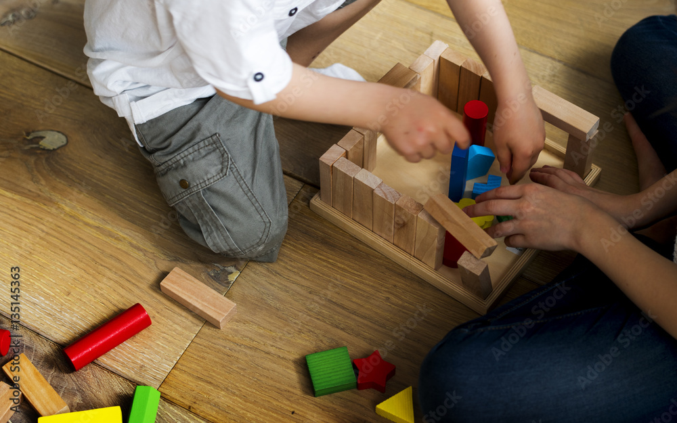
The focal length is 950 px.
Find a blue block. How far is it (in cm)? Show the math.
Location: (457, 173)
Endpoints: (455, 202), (457, 145)
Apparent span = sqrt((457 - 455)**2 + (202 - 145)**2) = 57 px
Physical span ~ 5.7 cm
Depth = focal length * physical span / apparent span = 950 * 5.7 / 57 = 95.0 cm
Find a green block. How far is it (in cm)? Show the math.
Location: (331, 371)
Endpoints: (305, 359), (357, 384)
Apparent span = sqrt((357 - 305)**2 + (384 - 359)**2) = 58 px
Physical span ~ 5.3 cm
Depth = focal length * physical span / apparent span = 950 * 5.3 / 58 = 86.8 cm
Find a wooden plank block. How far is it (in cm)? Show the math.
Location: (198, 298)
Endpoints: (165, 277), (231, 317)
Apparent span = sqrt((231 - 165)**2 + (317 - 277)**2) = 77 px
Physical span ~ 7.5 cm
Depth = focal length * physical span / apparent span = 950 * 7.5 / 77 = 92.5 cm
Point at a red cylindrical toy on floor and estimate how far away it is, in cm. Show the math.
Location: (107, 336)
Endpoints: (70, 360), (147, 313)
Apparent span = sqrt((147 - 70)**2 + (360 - 313)**2) = 90 px
Physical span ~ 8.5 cm
Depth = focal length * physical span / apparent span = 950 * 8.5 / 90 = 89.7 cm
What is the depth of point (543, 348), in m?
0.814
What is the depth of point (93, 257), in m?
0.962
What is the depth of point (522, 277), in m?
0.951
